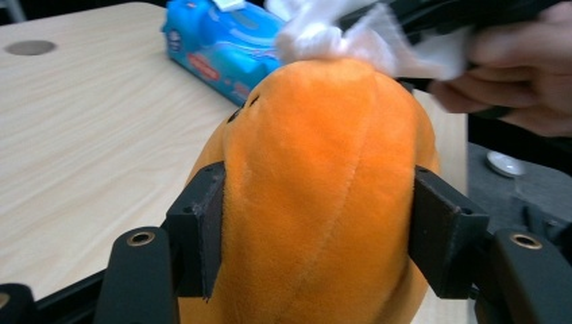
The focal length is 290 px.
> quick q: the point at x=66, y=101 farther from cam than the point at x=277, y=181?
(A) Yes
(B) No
A
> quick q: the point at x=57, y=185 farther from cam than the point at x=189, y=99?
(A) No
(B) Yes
A
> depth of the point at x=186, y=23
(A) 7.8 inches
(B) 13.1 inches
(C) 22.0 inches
B
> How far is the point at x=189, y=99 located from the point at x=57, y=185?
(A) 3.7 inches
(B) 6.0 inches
B
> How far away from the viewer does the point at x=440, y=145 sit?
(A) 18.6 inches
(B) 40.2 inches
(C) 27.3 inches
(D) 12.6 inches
D
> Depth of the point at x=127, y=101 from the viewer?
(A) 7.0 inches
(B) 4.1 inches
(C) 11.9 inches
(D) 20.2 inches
C
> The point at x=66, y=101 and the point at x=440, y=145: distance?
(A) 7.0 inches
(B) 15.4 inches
B
